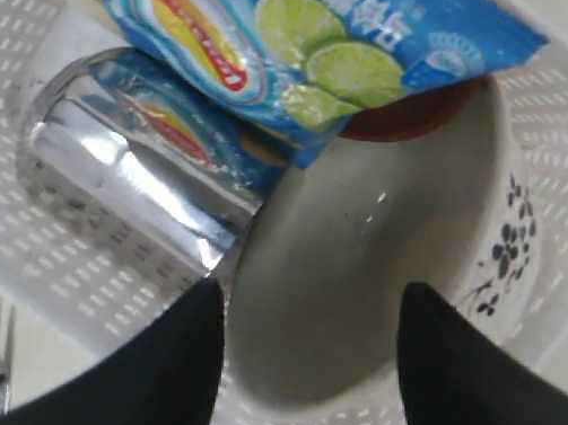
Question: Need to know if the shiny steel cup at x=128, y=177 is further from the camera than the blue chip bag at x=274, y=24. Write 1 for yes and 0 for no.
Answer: 1

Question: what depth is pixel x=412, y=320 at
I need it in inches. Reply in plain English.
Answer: 4.2 inches or so.

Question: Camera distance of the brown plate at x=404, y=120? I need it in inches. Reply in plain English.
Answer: 7.1 inches, roughly.

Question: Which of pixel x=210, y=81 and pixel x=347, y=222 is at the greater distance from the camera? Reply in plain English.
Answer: Farther: pixel x=347, y=222

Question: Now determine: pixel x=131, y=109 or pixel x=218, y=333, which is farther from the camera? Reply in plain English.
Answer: Pixel x=131, y=109, I'd say.

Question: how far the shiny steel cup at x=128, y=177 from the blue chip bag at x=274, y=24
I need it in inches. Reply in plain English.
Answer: About 3.1 inches apart.

